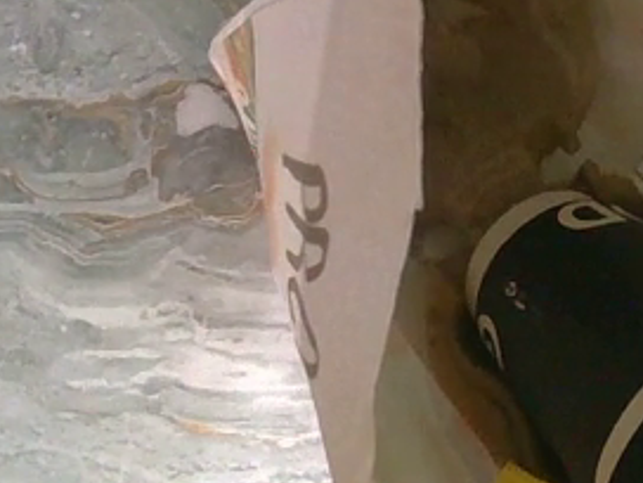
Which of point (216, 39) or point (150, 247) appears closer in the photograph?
point (216, 39)

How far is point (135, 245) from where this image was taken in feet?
1.073

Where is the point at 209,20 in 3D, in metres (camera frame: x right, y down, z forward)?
(-0.040, -0.078, 0.327)

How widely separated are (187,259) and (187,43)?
2.99 inches

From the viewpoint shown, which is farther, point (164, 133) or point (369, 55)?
point (164, 133)

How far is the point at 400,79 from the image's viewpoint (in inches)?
3.04

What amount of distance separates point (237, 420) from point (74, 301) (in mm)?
72

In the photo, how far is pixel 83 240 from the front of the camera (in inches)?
12.74

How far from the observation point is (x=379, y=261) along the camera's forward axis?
7.8 cm

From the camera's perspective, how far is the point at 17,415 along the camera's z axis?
323mm

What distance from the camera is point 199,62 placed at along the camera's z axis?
32.7cm

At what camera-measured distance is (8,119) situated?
316mm

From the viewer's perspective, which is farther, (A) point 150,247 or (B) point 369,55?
(A) point 150,247

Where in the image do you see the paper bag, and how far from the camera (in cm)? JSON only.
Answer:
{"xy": [351, 280], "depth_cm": 8.1}

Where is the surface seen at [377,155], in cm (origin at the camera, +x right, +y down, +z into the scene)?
(0.5, -0.7, 7.9)

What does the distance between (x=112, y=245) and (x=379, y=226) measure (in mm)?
259

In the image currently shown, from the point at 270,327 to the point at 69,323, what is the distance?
70 millimetres

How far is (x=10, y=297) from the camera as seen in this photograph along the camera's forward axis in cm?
32.0
